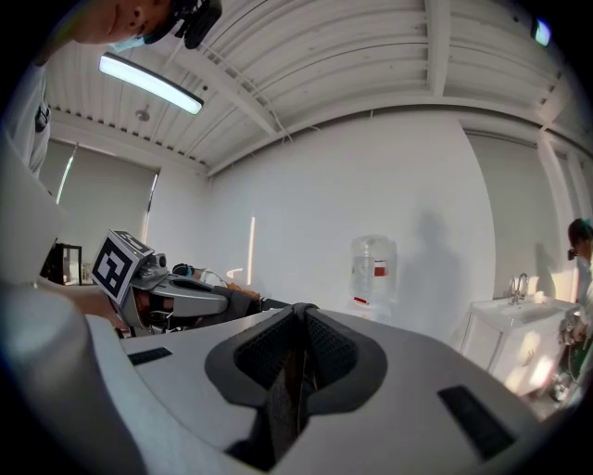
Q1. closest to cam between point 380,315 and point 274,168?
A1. Point 380,315.

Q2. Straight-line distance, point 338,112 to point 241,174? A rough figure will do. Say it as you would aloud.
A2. One hundred sixty-six centimetres.

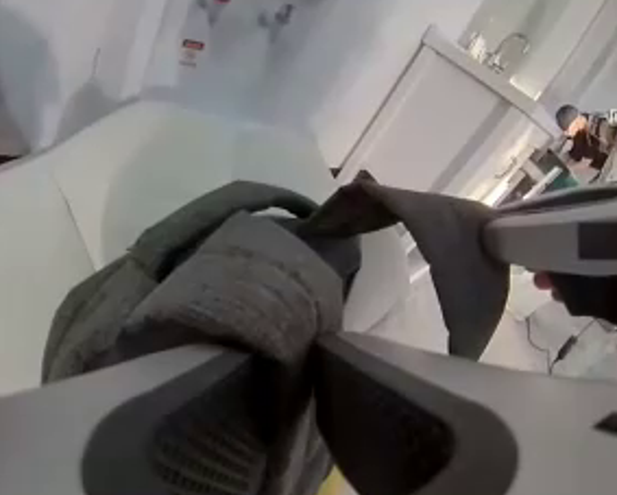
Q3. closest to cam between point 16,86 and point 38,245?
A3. Point 38,245.

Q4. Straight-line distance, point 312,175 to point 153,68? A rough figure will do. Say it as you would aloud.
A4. Thirty-one centimetres.

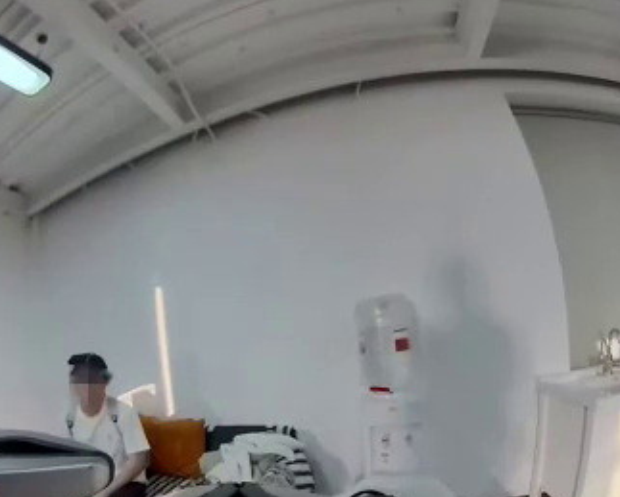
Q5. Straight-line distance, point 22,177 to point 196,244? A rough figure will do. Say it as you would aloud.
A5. One hundred eighty-six centimetres.

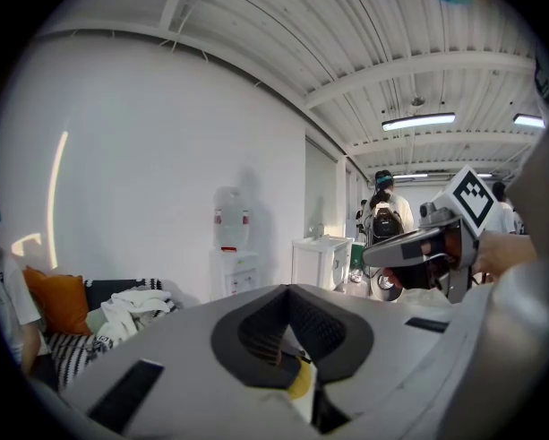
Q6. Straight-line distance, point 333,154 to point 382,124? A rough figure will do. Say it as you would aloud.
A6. One hundred thirty-six centimetres.

